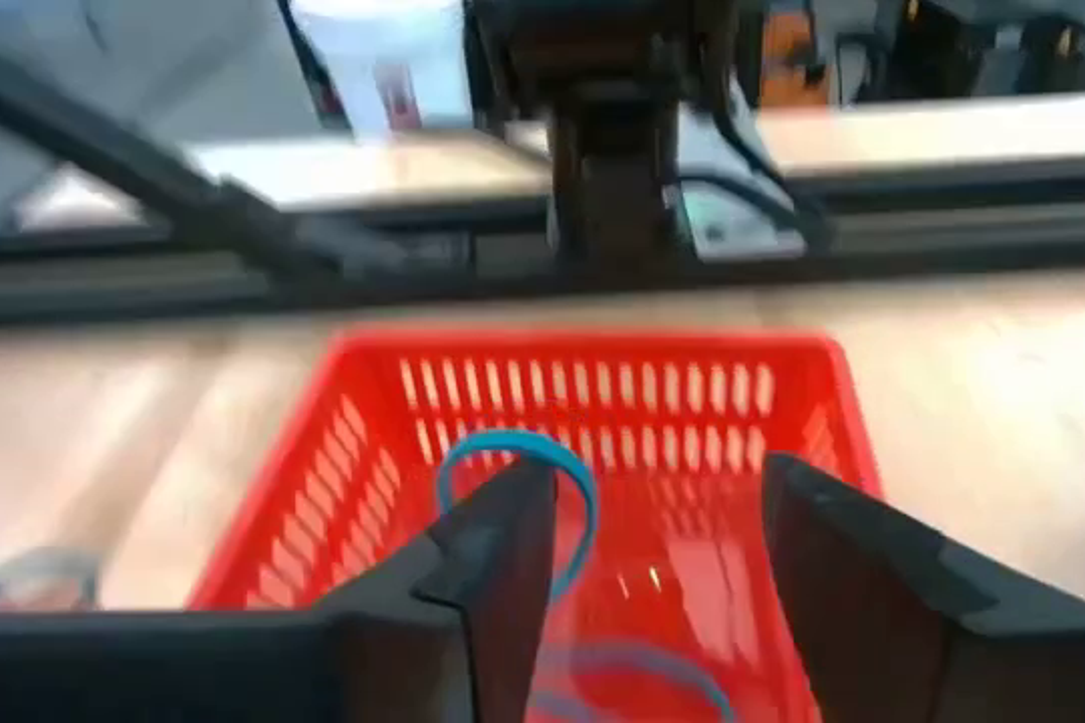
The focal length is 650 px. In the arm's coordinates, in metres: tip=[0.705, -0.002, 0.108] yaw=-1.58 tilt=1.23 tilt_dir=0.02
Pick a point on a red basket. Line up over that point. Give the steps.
Red basket: pixel (591, 382)
Where the gripper would land: (673, 708)
Offset right in the picture ≈ -0.019 m
Offset up in the picture ≈ 0.080 m
Picture right, in the arm's axes = (cos(yaw), sin(yaw)) = (cos(-1.58), sin(-1.58)) = (-0.009, -1.000)
Picture up, in the arm's axes = (-sin(yaw), cos(yaw)) = (1.000, -0.009)
Move = offset right × picture right + offset up × picture up = -0.019 × (-0.009, -1.000) + 0.080 × (1.000, -0.009) = (0.080, 0.018) m
Goal = tip + move = (0.705, -0.002) + (0.080, 0.018) = (0.785, 0.016) m
Length of the move = √(0.080² + 0.018²) = 0.082 m
Lined up before the move (within 0.02 m)? 0.082 ≥ 0.02, so no
